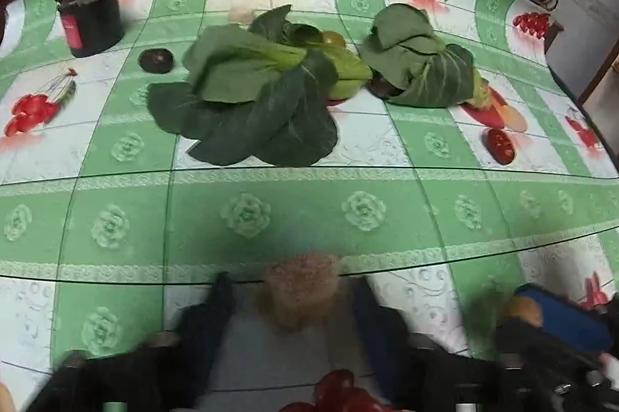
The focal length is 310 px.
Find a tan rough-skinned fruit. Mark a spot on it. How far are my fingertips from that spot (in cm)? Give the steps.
Where the fingertips would meet: pixel (290, 289), depth ≈ 13.1 cm
Tan rough-skinned fruit: pixel (301, 295), depth ≈ 11.4 cm
Forward = object depth - fingertip depth = 11.4 - 13.1 = -1.7 cm
Right of the fingertips ≈ 0.4 cm
Down from the fingertips ≈ -0.2 cm
Total distance = √(forward² + right² + down²) = √((-1.7)² + 0.4² + (-0.2)²) = 1.8 cm
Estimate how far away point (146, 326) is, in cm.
11.5
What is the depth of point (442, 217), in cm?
16.0
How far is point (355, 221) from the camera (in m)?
0.153
